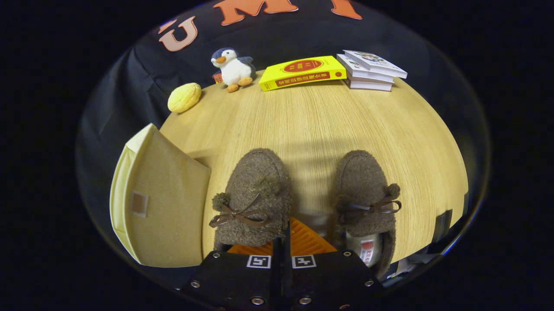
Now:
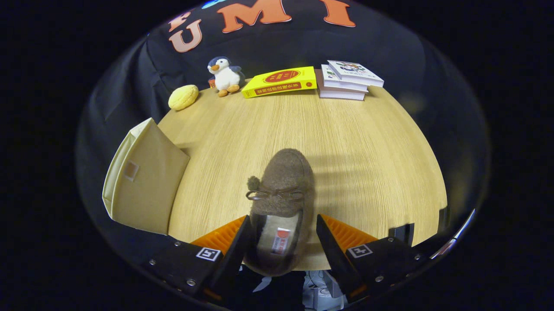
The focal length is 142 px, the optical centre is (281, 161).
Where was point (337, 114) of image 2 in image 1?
[374, 106]
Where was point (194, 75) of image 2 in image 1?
[191, 74]
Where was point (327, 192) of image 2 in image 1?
hidden
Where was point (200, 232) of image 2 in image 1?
hidden
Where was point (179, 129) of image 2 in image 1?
[187, 134]
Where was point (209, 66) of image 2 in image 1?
[214, 59]
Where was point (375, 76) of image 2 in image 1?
[397, 67]
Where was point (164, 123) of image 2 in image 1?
[166, 129]
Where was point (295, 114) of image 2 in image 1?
[333, 106]
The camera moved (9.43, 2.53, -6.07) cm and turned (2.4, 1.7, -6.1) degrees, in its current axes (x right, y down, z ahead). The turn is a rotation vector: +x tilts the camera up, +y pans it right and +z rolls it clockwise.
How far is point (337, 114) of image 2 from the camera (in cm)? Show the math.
Match in image 1: (374, 106)
Lens distortion: too large to triangulate
Depth by eye ≈ 36.5 cm
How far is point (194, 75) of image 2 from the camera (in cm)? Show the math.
Match in image 1: (191, 74)
Lens distortion: too large to triangulate
Depth by eye ≈ 70.8 cm
